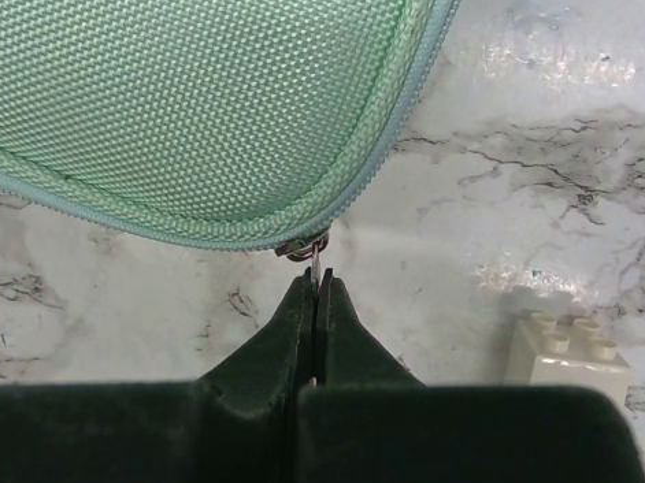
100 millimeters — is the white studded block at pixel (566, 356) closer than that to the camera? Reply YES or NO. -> NO
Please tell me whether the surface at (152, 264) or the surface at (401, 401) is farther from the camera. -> surface at (152, 264)
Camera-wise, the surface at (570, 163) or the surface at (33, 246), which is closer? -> surface at (570, 163)
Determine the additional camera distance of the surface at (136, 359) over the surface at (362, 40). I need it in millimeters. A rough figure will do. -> 137
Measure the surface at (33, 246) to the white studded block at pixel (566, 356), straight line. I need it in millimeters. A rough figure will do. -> 210
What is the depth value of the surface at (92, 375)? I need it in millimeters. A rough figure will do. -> 238
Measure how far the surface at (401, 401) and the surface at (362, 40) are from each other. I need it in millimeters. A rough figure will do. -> 78
